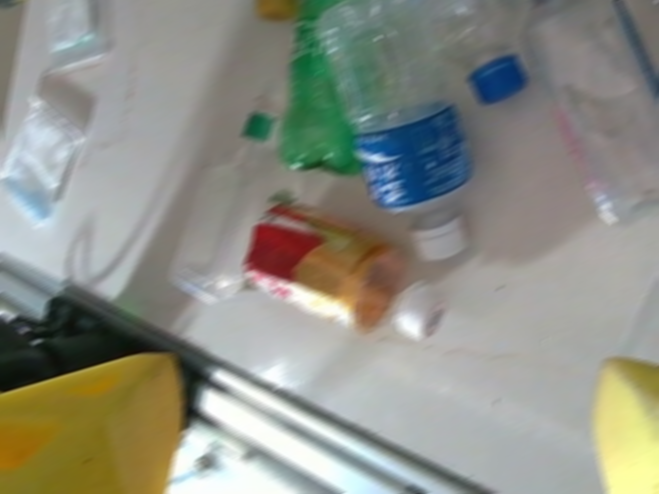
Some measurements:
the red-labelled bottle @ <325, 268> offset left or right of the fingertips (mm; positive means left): 37
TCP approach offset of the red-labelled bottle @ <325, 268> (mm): 245
